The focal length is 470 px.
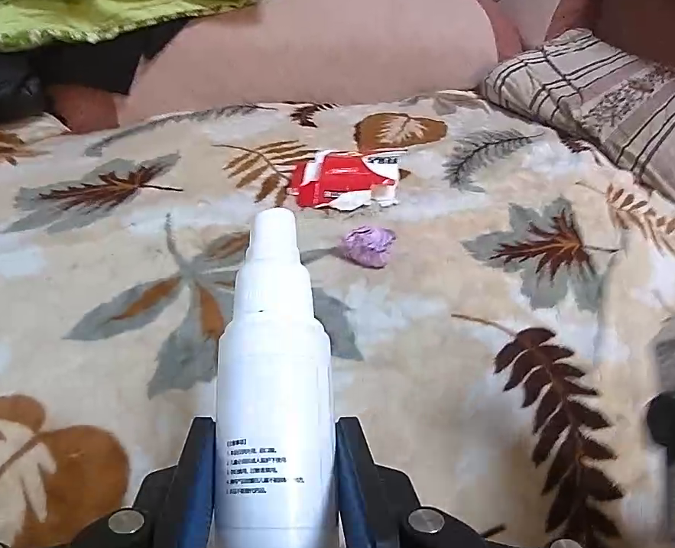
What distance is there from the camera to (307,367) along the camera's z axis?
4.15 inches

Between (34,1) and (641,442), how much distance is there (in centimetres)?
69.1

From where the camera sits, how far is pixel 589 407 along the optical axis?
8.25 inches

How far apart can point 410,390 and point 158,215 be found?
21.1 cm

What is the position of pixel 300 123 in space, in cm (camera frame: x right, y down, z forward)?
(-3.8, -17.0, 51.3)

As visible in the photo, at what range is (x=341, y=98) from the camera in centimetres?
64.4

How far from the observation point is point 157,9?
488mm

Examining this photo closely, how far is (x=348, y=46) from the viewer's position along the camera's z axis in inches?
24.32

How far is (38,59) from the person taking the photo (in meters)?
0.445

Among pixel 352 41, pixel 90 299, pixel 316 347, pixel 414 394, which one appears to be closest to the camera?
pixel 316 347

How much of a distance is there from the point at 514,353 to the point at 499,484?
0.088m

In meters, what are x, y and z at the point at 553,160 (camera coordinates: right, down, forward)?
(0.248, -0.132, 0.488)

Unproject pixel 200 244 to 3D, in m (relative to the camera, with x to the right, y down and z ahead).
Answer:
(-0.087, -0.019, 0.292)

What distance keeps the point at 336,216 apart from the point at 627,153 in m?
0.440

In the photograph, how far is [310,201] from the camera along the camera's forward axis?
1.150 feet

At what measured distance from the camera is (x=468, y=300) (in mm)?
281

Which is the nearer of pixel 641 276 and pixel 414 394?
pixel 414 394

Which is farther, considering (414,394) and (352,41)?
(352,41)

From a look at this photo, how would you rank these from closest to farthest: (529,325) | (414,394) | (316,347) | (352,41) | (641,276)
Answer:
(316,347) < (414,394) < (529,325) < (641,276) < (352,41)

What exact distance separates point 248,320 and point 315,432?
32mm

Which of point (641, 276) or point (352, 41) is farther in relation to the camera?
point (352, 41)

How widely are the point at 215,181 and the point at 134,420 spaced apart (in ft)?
0.778

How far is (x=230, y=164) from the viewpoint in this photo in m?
0.403
